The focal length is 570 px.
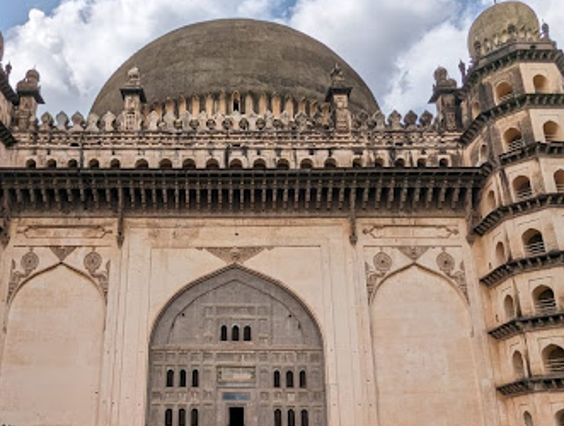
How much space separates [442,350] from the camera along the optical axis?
71.2 feet

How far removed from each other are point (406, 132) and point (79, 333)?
15791mm

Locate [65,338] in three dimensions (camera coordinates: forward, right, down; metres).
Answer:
(20.39, -8.17, 4.70)

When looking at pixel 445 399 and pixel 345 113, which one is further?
pixel 345 113

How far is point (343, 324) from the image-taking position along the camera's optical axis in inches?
855

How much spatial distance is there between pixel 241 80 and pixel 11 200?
1246 cm

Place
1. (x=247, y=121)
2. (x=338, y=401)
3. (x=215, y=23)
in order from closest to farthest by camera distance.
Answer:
1. (x=338, y=401)
2. (x=247, y=121)
3. (x=215, y=23)

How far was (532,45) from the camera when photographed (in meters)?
24.4

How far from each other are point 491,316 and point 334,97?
11417 mm

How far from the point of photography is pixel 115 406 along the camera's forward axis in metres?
19.3

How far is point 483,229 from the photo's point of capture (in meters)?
23.1

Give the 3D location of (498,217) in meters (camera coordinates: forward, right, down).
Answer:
(22.28, 7.89, 0.24)

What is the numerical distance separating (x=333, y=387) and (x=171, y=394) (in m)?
5.99

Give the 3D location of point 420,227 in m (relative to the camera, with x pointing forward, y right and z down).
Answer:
(23.71, 5.43, 0.65)

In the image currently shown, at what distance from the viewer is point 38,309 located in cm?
2077

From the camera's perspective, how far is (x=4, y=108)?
23.3 metres

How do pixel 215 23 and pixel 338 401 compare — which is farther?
pixel 215 23

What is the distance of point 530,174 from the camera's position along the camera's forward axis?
22267 millimetres

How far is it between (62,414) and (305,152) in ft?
46.1

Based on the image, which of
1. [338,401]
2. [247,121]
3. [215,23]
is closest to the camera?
[338,401]

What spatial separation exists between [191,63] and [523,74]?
15040 millimetres

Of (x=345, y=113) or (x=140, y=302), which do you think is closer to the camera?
(x=140, y=302)

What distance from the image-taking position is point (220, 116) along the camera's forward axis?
2590 centimetres
